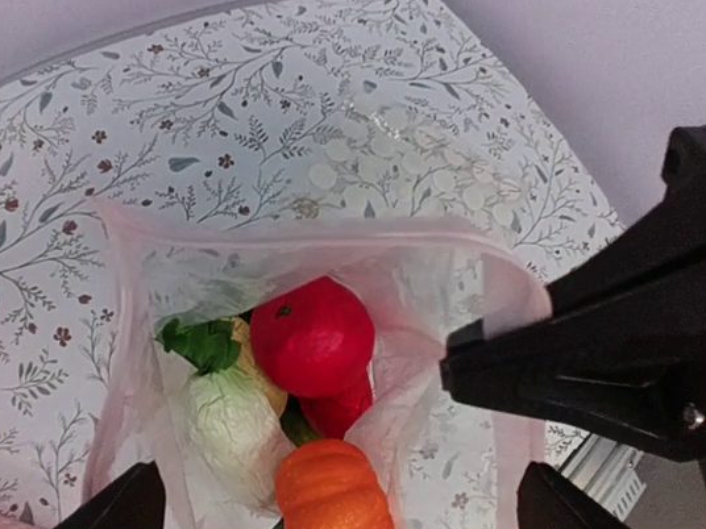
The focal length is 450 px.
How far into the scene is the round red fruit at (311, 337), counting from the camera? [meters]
Approximately 0.245 m.
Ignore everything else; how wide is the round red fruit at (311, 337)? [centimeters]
Approximately 7.0 cm.
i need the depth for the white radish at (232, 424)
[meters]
Approximately 0.227 m.
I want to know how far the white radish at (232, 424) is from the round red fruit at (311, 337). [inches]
Approximately 2.6 in.
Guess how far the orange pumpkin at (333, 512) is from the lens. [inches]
Approximately 7.5 in.
